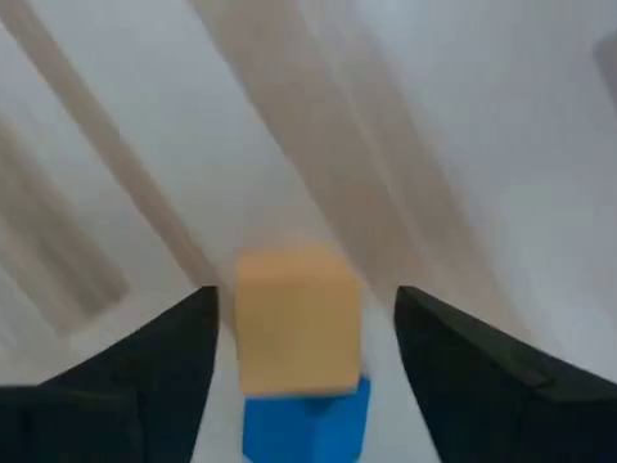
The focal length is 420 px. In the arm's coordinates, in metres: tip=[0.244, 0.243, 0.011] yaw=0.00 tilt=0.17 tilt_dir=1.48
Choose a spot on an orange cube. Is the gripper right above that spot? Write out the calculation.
Orange cube: pixel (295, 319)
Going straight down, the gripper lands at: (306, 304)
Error right in the image ≈ -0.004 m
Error up in the image ≈ 0.001 m
Image right, in the arm's axes = (cos(yaw), sin(yaw)) = (cos(0.00), sin(0.00)) = (1.000, 0.000)
Image up, in the arm's axes = (-sin(yaw), cos(yaw)) = (0.000, 1.000)
Move = error right * image right + error up * image up = -0.004 * (1.000, 0.000) + 0.001 * (0.000, 1.000) = (-0.004, 0.001) m
Target = tip + move = (0.244, 0.243) + (-0.004, 0.001) = (0.240, 0.244) m
Length of the move = sqrt((-0.004)^2 + 0.001^2) = 0.004 m
Lined up (within 0.02 m)? 0.004 < 0.02, so yes
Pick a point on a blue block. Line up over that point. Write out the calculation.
Blue block: pixel (305, 422)
Going straight down, the gripper lands at: (306, 304)
Error right in the image ≈ 0.000 m
Error up in the image ≈ -0.035 m
Image right, in the arm's axes = (cos(yaw), sin(yaw)) = (cos(0.00), sin(0.00)) = (1.000, 0.000)
Image up, in the arm's axes = (-sin(yaw), cos(yaw)) = (0.000, 1.000)
Move = error right * image right + error up * image up = 0.000 * (1.000, 0.000) + (-0.035) * (0.000, 1.000) = (0.000, -0.035) m
Target = tip + move = (0.244, 0.243) + (0.000, -0.035) = (0.244, 0.208) m
Length of the move = sqrt(0.000^2 + (-0.035)^2) = 0.035 m
Lined up before the move (within 0.02 m)? 0.035 >= 0.02, so no
